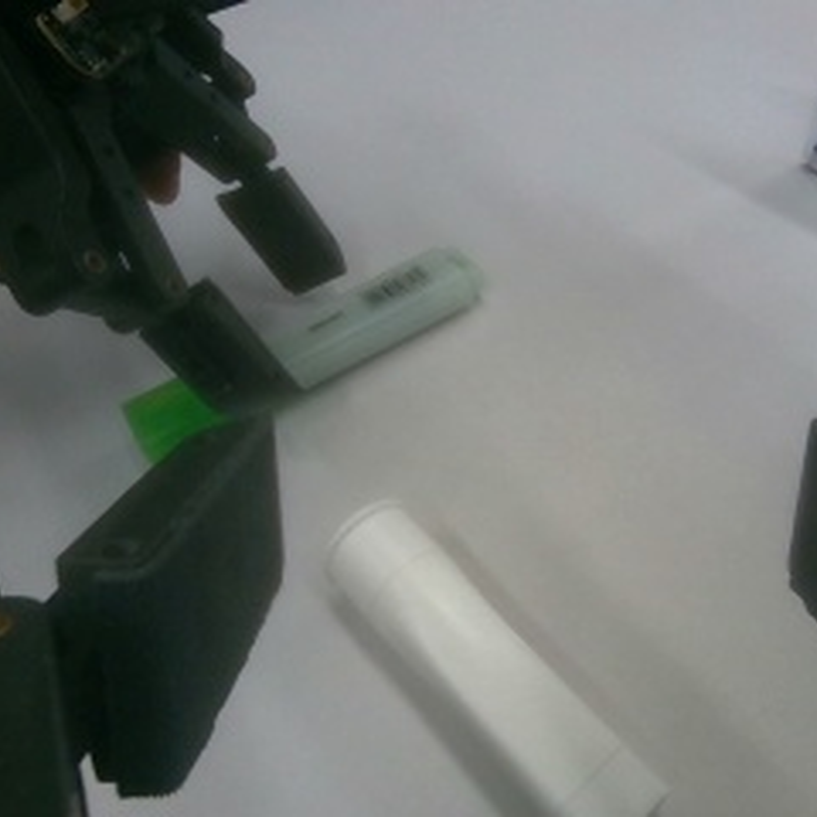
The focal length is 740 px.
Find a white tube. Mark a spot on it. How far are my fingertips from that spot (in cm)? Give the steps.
Where the fingertips would meet: pixel (527, 452), depth ≈ 11.2 cm
White tube: pixel (583, 774), depth ≈ 14.0 cm
Ahead = object depth - fingertip depth = 14.0 - 11.2 = 2.8 cm
Right of the fingertips ≈ 1.3 cm
Down from the fingertips ≈ 6.3 cm
Total distance = √(ahead² + right² + down²) = √(2.8² + 1.3² + 6.3²) = 7.0 cm
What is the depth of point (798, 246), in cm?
25.5
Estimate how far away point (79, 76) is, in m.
0.166
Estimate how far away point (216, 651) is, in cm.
7.8
